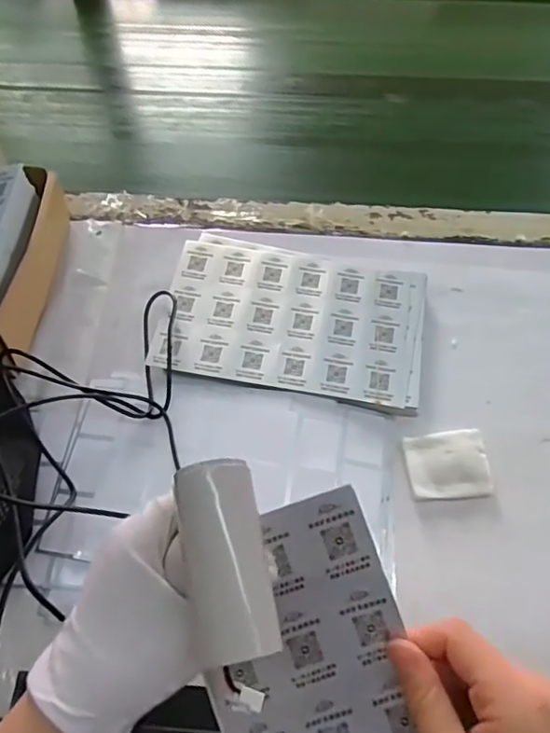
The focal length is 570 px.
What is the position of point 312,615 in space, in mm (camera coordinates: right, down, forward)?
(18, 122, 276)

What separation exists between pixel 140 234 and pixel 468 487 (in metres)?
0.364

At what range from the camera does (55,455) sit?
42.5cm

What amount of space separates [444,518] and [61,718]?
28.1cm

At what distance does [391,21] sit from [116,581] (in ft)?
2.891

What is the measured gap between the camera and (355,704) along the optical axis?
0.271 m

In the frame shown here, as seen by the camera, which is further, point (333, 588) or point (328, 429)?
point (328, 429)

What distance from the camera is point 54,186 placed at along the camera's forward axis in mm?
486

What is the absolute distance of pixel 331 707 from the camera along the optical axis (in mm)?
272

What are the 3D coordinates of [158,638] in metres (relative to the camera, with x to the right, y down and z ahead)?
(-0.050, 0.116, 0.242)

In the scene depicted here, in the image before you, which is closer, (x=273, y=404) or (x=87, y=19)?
(x=273, y=404)

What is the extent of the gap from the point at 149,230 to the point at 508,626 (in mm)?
438

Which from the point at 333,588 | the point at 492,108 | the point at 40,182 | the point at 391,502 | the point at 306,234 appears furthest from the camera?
the point at 492,108

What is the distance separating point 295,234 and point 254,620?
395mm

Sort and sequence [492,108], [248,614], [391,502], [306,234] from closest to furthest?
[248,614], [391,502], [306,234], [492,108]

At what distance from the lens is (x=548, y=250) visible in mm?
529

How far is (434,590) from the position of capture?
38.8cm

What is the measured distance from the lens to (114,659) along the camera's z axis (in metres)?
0.240

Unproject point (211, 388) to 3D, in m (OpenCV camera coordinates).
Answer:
(-0.050, 0.017, 0.444)

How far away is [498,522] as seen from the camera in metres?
0.412

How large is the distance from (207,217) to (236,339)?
15.3 cm

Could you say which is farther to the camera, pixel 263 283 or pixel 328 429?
pixel 263 283

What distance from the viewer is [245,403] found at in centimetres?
43.9
